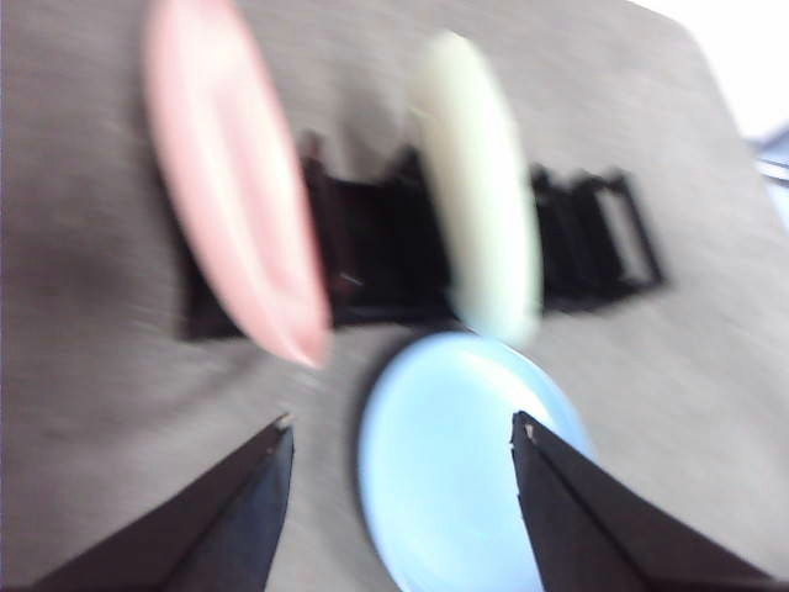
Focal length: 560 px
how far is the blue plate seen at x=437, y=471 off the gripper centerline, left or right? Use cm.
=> right by 2.2 centimeters
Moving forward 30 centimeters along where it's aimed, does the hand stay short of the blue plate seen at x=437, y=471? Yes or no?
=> no
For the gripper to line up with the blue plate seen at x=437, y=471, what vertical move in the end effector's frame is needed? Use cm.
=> down by 18.6 centimeters
